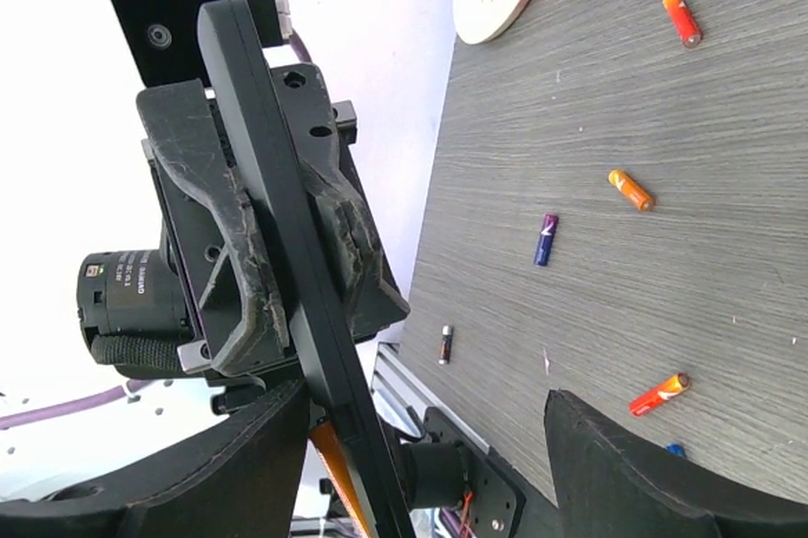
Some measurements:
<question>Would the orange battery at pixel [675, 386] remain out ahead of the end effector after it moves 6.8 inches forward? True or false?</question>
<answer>False</answer>
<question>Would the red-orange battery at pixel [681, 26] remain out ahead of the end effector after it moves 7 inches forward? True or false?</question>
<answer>True</answer>
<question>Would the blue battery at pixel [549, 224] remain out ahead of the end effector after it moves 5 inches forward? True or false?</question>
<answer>True</answer>
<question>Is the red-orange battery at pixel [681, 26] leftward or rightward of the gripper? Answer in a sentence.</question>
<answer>Relative to the gripper, the red-orange battery at pixel [681, 26] is on the right.</answer>
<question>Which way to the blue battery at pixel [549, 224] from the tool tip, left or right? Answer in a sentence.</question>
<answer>With respect to the fingers, the blue battery at pixel [549, 224] is located on the right.</answer>
